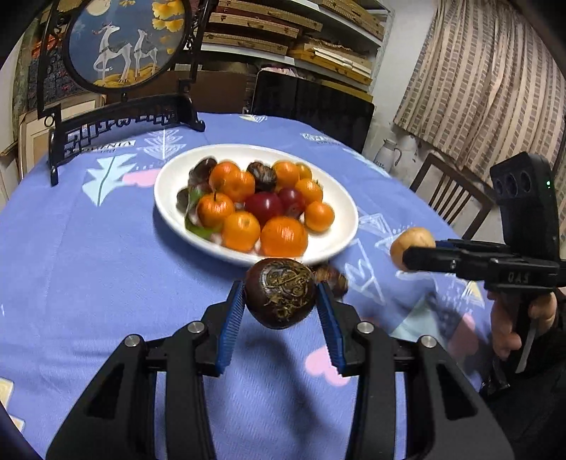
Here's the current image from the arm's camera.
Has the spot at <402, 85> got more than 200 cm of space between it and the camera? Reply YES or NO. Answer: NO.
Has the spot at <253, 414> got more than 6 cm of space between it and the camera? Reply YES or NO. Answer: YES.
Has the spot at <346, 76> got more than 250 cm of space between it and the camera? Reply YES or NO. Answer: NO.
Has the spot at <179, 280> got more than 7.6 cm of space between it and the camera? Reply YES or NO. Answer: YES.
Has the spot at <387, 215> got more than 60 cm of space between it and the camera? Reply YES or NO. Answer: NO.
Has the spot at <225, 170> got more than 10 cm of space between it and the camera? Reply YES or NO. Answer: YES.
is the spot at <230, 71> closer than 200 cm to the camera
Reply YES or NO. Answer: YES.
